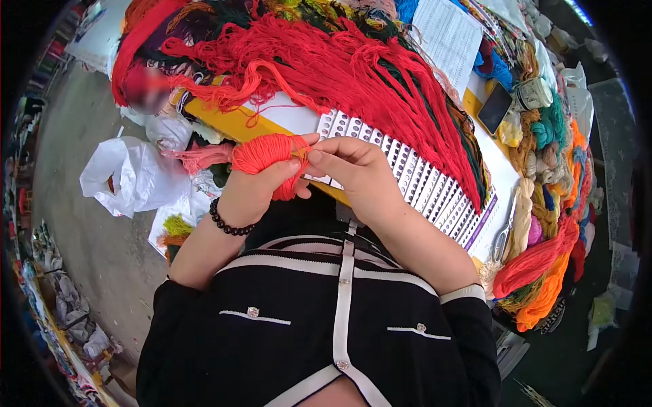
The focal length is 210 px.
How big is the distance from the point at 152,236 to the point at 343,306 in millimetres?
1330

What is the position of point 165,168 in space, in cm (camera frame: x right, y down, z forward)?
(-68.0, -16.0, 71.7)

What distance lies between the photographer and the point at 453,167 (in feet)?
1.28

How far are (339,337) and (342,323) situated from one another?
1.7cm

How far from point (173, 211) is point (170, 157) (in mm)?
397

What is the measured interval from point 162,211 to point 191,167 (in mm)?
422

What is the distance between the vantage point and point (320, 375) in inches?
5.80

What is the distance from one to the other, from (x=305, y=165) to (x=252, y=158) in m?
0.06

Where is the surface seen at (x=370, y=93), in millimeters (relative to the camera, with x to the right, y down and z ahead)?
(89, -208, 346)

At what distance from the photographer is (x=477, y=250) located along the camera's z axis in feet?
1.43

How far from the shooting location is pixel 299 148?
237 millimetres

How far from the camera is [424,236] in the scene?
0.23 meters

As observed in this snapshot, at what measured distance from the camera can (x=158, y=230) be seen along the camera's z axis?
0.98m

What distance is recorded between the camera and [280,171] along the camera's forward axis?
0.23 m

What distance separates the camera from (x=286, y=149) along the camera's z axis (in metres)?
0.23

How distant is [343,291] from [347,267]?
1.58 inches

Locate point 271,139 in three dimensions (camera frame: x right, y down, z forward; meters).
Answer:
(-0.057, -0.073, 0.223)

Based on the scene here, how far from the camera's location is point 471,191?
39.2cm

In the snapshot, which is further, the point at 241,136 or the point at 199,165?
the point at 199,165
